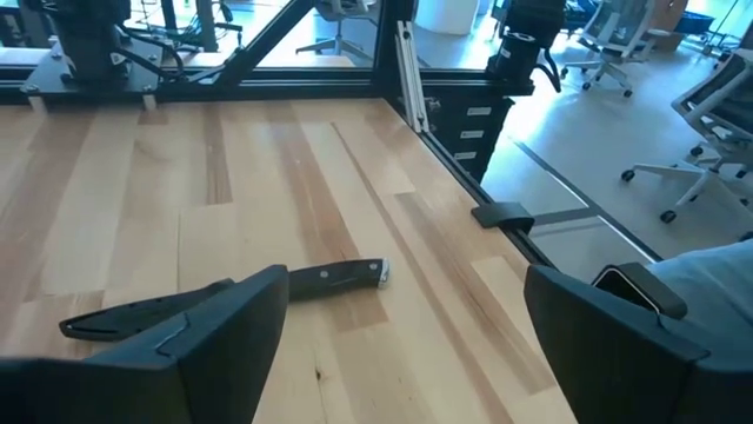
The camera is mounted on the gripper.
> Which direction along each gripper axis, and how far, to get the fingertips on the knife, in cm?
16.5 cm to the left, 7.8 cm down and 8.7 cm forward in the hand's frame.
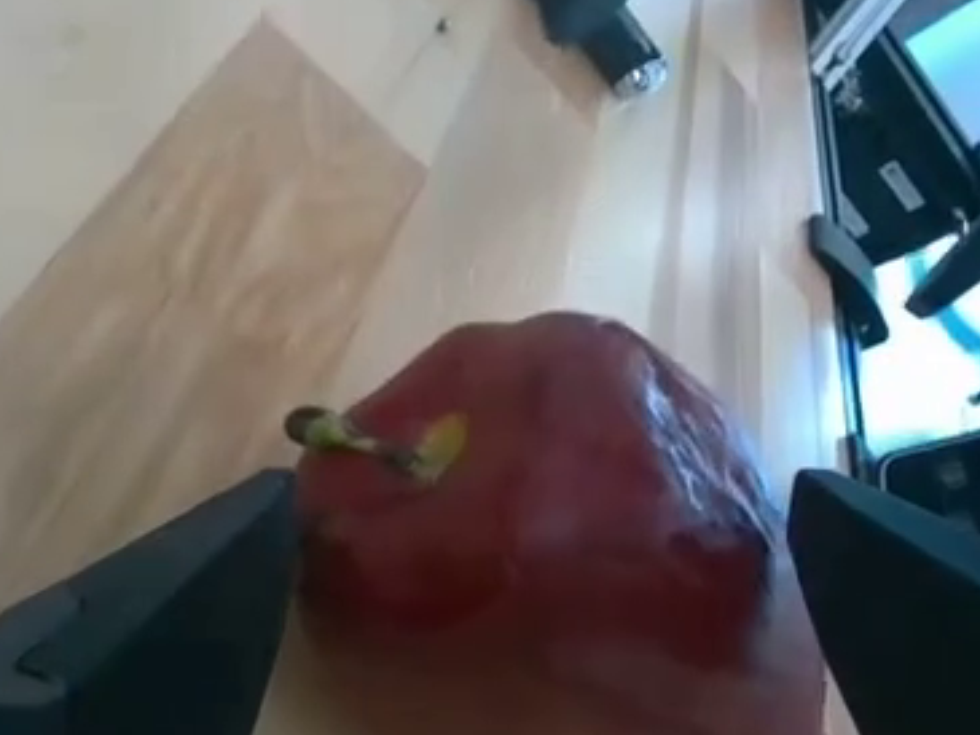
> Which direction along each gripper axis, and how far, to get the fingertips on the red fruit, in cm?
0.2 cm to the left, 0.4 cm down and 1.7 cm back in the hand's frame.
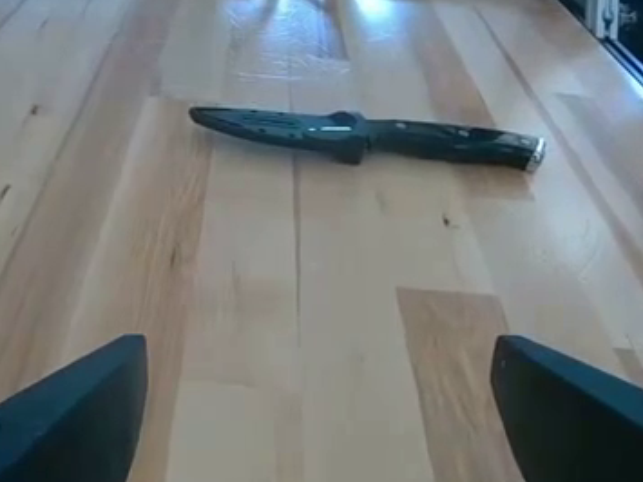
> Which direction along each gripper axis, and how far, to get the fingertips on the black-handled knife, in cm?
2.2 cm to the right, 1.1 cm up and 22.4 cm forward in the hand's frame.
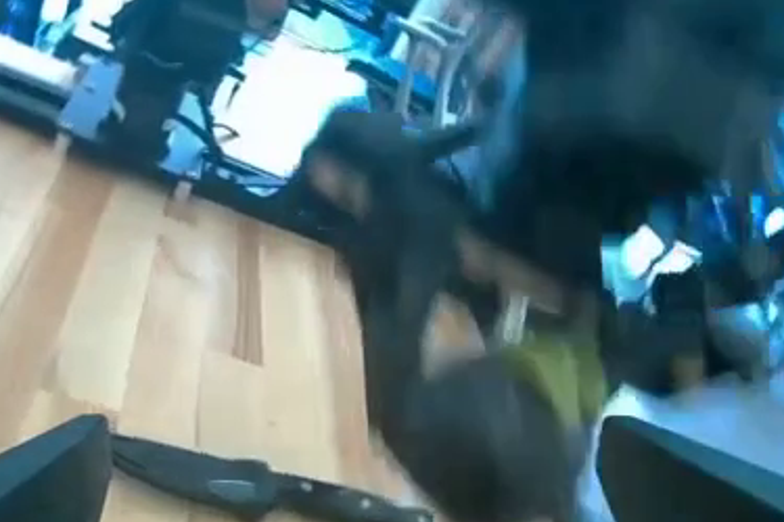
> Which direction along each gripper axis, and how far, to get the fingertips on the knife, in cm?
4.5 cm to the left, 13.9 cm down and 20.1 cm forward in the hand's frame.
